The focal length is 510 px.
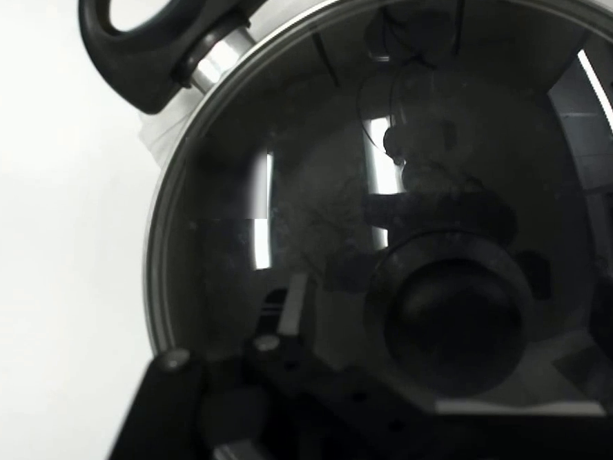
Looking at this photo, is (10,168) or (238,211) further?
(10,168)

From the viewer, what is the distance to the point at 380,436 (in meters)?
0.081

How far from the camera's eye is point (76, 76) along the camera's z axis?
1.094 ft

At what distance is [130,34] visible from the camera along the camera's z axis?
21.3cm

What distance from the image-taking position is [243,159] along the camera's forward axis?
21.5 cm

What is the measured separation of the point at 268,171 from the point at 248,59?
4.5 centimetres

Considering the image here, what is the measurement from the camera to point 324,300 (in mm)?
195

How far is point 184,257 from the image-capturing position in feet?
0.737

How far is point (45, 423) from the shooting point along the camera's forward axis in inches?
14.46

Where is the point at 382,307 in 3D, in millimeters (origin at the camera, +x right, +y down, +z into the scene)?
(24, 24, 159)

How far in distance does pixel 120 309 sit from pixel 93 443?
9.8 centimetres

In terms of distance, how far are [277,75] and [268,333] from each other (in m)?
0.123

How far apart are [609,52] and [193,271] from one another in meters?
0.191

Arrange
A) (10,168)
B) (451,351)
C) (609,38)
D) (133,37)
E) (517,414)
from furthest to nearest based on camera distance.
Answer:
(10,168) > (133,37) > (609,38) > (451,351) > (517,414)

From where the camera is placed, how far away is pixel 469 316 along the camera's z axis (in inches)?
5.87

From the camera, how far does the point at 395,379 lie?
6.14 inches

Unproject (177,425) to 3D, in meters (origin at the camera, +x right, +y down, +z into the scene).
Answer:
(-0.022, 0.034, 0.091)

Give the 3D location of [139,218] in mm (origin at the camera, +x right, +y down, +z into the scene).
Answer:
(-106, -7, 338)

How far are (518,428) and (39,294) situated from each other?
34.3 centimetres

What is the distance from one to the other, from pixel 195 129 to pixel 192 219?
0.038 metres

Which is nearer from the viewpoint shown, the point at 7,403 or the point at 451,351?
the point at 451,351

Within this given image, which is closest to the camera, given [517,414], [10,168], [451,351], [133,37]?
[517,414]

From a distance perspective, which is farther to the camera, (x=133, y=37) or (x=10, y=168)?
(x=10, y=168)
